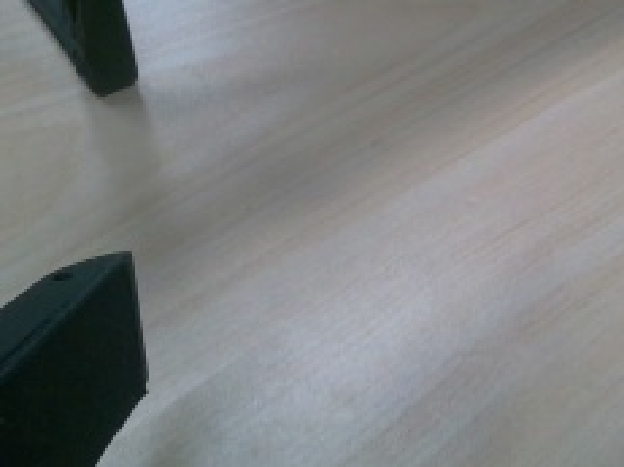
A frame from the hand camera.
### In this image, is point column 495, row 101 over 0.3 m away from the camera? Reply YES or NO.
NO.

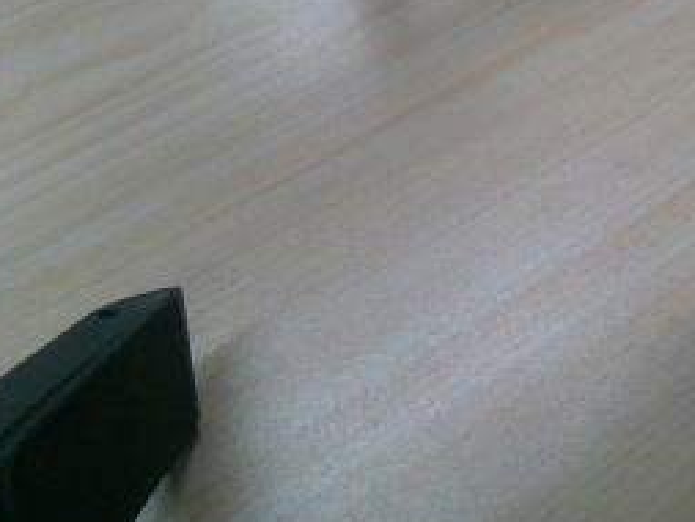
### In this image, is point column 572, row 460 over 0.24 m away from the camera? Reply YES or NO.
NO.

